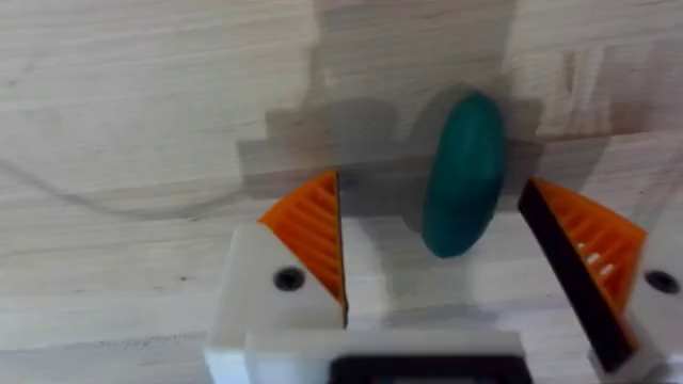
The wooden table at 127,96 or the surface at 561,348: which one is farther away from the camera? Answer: The surface at 561,348.
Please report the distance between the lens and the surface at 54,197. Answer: 19.7 centimetres, roughly.
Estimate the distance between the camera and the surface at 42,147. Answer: 18.2 centimetres.
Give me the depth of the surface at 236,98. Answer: Around 17.2 centimetres.
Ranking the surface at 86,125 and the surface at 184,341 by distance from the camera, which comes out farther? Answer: The surface at 184,341, it's more distant.
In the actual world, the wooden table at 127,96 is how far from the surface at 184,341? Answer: 17.6 centimetres
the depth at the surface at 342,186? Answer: 19.8 centimetres.
